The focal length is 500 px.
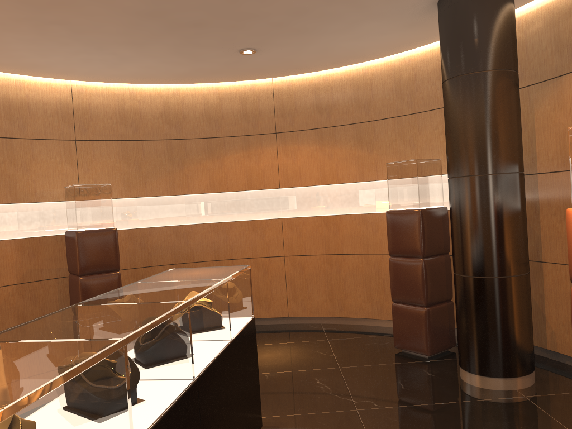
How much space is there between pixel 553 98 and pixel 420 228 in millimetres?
1652

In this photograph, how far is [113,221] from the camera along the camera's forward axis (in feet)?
18.3

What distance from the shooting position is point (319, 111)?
649cm

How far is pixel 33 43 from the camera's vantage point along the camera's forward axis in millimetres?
4667

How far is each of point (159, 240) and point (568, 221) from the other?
491 cm

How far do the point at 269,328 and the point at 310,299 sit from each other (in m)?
0.66

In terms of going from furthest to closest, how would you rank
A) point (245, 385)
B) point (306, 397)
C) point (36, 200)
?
point (36, 200) → point (306, 397) → point (245, 385)

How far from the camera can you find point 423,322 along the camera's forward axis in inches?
194

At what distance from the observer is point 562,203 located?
4.41m

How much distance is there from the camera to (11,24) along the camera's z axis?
4193mm

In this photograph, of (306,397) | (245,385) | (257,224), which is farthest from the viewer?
(257,224)

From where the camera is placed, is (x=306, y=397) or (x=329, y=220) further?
(x=329, y=220)

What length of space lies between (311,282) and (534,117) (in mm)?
3346

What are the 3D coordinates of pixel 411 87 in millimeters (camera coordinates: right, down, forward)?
(1474, -1494, 5824)

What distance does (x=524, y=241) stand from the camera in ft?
13.4

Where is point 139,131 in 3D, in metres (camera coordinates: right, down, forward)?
(-1.92, -1.09, 6.49)

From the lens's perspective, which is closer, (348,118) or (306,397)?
(306,397)

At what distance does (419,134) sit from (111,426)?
4985 millimetres

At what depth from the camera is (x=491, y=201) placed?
4.01m

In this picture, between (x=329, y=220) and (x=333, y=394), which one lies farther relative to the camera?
(x=329, y=220)

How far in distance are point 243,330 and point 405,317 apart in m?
2.43

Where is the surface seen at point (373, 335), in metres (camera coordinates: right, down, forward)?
(1.05, 1.45, 5.90)

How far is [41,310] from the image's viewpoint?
19.1ft
